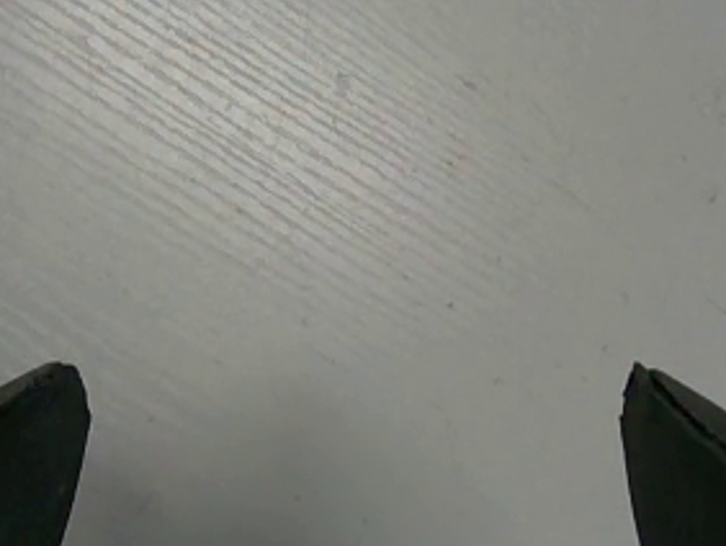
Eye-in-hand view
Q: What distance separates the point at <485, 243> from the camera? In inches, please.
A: 10.3 in
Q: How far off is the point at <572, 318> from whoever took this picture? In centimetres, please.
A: 26.7 cm
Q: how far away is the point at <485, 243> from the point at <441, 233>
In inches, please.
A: 0.5 in
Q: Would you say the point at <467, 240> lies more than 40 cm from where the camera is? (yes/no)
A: no
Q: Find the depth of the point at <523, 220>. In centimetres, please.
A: 26.4 cm
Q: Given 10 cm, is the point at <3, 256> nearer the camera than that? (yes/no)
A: no
